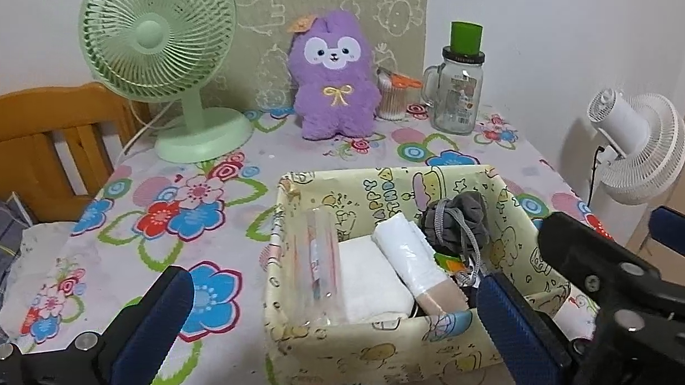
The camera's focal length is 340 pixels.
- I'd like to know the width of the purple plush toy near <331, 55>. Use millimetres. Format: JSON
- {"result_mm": 123}
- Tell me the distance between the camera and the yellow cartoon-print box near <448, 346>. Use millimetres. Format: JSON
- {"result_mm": 183}
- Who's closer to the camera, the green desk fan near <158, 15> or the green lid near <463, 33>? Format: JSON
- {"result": "green desk fan"}
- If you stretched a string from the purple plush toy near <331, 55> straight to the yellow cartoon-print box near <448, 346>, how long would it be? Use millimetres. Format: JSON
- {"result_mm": 448}
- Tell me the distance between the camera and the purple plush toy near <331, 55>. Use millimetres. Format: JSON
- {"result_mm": 516}
